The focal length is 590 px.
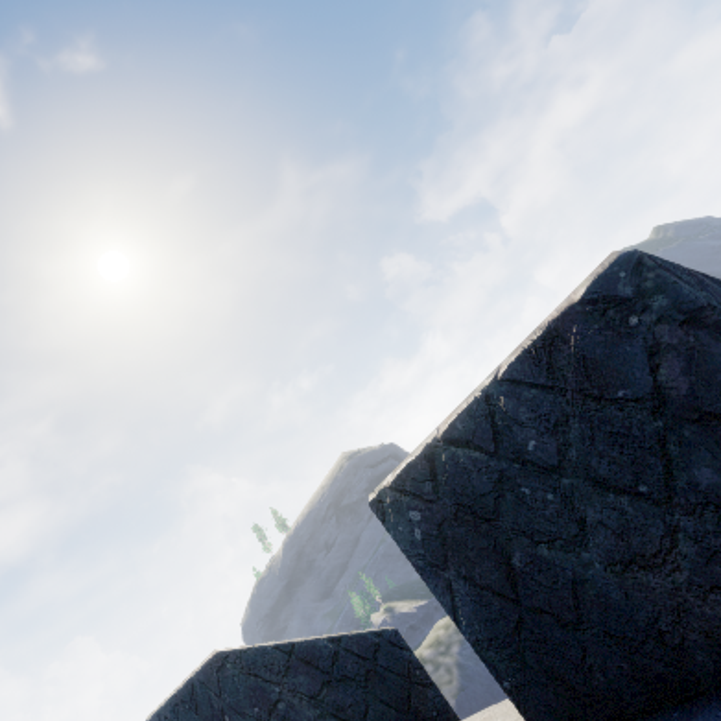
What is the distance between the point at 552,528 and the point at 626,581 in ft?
0.74

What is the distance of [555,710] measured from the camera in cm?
203

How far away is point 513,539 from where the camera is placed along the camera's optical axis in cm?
199

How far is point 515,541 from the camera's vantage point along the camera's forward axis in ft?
6.53

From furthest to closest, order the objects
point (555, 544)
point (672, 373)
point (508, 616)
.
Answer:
point (508, 616) → point (555, 544) → point (672, 373)

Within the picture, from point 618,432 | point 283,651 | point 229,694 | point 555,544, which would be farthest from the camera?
point 283,651

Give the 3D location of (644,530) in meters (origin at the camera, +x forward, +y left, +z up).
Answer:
(1.73, -0.76, -0.46)

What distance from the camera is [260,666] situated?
11.3 ft

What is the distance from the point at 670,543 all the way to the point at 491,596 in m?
0.63

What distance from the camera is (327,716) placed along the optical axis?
11.4 feet

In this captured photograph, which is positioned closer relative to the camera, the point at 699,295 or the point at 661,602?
the point at 699,295

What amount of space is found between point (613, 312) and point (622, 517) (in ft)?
1.89

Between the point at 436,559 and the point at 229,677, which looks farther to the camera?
the point at 229,677

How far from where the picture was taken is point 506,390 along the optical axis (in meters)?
1.90

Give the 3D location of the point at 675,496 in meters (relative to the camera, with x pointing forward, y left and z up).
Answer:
(1.67, -0.81, -0.35)

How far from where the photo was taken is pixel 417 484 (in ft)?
7.18

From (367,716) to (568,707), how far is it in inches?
77.9

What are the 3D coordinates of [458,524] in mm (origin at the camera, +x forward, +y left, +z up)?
(2115, -322, -556)

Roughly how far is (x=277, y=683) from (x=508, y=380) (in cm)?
251

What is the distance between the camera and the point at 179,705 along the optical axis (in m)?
3.68

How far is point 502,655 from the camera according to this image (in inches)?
83.2

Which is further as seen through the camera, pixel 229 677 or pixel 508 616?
pixel 229 677

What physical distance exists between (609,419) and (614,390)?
0.09 meters
